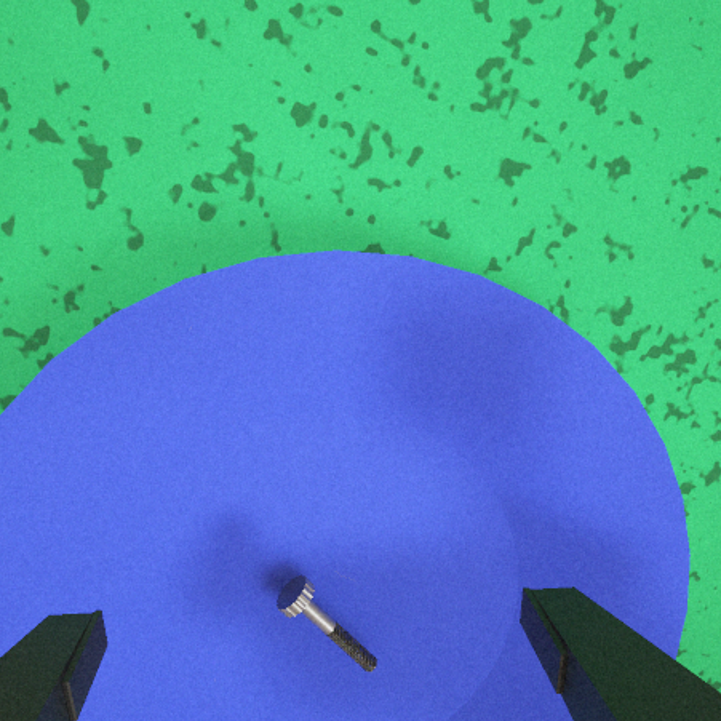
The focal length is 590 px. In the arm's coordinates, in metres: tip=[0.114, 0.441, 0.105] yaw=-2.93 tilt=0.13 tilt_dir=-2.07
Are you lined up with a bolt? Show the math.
Bolt: at (301, 601)
Spot straight below the gripper: (282, 447)
Error right in the picture ≈ 0.003 m
Error up in the picture ≈ -0.051 m
Picture right, in the arm's axes = (cos(yaw), sin(yaw)) = (cos(-2.93), sin(-2.93)) = (-0.978, -0.210)
Picture up, in the arm's axes = (-sin(yaw), cos(yaw)) = (0.210, -0.978)
Move = error right × picture right + error up × picture up = 0.003 × (-0.978, -0.210) + (-0.051) × (0.210, -0.978) = (-0.014, 0.049) m
Goal = tip + move = (0.114, 0.441) + (-0.014, 0.049) = (0.100, 0.490) m
Length of the move = √((-0.014)² + 0.049²) = 0.051 m
Lined up (within 0.02 m)? 0.051 ≥ 0.02, so no
